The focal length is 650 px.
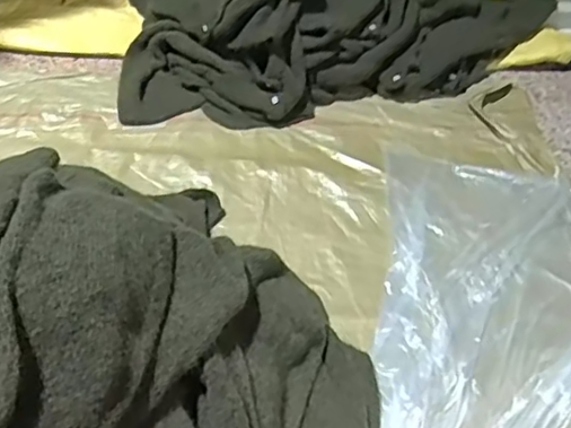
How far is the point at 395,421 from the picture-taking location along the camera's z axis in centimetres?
93.8

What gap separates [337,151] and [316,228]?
0.191 m

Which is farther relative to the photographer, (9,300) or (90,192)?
(90,192)

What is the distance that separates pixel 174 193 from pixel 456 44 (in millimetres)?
684

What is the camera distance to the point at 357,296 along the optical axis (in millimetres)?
1084

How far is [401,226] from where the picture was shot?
1166 mm

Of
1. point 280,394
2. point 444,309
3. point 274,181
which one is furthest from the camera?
point 274,181

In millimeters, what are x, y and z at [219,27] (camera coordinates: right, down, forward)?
(-132, -372, 1281)

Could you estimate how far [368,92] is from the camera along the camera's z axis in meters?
1.382

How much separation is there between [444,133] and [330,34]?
0.309 metres

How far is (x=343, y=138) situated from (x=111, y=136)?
0.470 metres

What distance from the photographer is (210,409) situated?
0.726 meters

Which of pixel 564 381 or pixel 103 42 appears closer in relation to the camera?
pixel 564 381

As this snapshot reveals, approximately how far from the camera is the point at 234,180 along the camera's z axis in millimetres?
1225

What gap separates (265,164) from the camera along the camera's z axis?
49.69 inches

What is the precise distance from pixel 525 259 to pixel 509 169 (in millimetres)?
238

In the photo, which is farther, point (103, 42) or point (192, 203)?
point (103, 42)

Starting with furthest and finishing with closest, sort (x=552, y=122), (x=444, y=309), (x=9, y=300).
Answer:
(x=552, y=122), (x=444, y=309), (x=9, y=300)

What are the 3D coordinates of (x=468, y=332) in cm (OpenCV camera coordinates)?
(28.4, 18.4, 103.6)

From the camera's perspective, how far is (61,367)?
565 mm

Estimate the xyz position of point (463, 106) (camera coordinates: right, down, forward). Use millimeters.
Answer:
(370, -224, 1386)

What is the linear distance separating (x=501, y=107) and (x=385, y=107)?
24.4 cm

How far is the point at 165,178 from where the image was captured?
1204 mm
